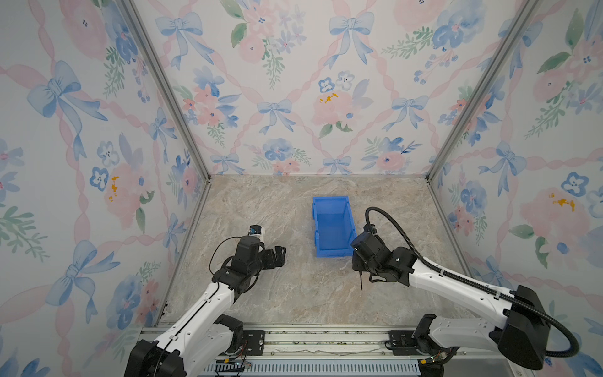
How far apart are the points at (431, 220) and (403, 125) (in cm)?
43.9
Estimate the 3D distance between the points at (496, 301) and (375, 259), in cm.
24.4
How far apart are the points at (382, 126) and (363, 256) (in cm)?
65.5
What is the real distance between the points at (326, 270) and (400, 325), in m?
0.30
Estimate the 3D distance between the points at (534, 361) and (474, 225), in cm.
63.9
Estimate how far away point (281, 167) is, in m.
1.22
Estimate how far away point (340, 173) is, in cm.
125.3
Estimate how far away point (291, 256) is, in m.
0.95
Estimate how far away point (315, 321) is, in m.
0.80
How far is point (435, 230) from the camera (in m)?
1.02
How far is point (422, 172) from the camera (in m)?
1.25
